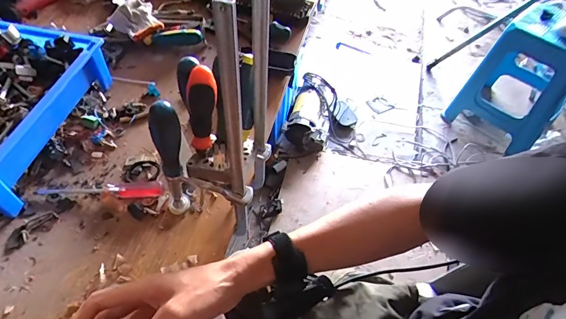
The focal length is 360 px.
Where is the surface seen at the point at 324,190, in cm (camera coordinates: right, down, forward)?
(15.9, 11.5, 136.3)

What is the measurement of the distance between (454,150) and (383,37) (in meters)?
0.842

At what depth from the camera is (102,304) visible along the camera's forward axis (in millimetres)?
342

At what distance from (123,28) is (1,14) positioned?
24.5 cm

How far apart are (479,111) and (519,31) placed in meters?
0.340

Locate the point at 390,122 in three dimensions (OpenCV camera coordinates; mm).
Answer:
(483, -168, 1617)

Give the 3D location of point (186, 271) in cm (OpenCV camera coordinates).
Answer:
(-9.6, 11.1, 36.0)

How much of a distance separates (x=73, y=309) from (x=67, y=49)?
41.7 centimetres

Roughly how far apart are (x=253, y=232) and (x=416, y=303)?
782 mm

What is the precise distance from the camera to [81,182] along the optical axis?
52.7 centimetres

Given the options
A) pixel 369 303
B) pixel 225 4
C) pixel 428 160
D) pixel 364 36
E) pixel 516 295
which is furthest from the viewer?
pixel 364 36

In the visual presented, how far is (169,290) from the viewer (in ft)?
1.116

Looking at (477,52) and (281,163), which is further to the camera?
(477,52)

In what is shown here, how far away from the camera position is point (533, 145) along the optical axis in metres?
1.422

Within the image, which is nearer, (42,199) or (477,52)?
(42,199)

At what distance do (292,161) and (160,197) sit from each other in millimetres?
966

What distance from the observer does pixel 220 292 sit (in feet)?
1.139

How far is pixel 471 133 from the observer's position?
1.520 m

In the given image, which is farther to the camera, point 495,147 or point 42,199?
point 495,147

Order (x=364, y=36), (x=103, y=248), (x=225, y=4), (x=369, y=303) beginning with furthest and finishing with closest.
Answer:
1. (x=364, y=36)
2. (x=369, y=303)
3. (x=103, y=248)
4. (x=225, y=4)

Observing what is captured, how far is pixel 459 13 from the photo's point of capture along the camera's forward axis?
5.872ft

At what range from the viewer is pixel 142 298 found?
0.342 m

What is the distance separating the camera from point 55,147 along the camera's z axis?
0.544m
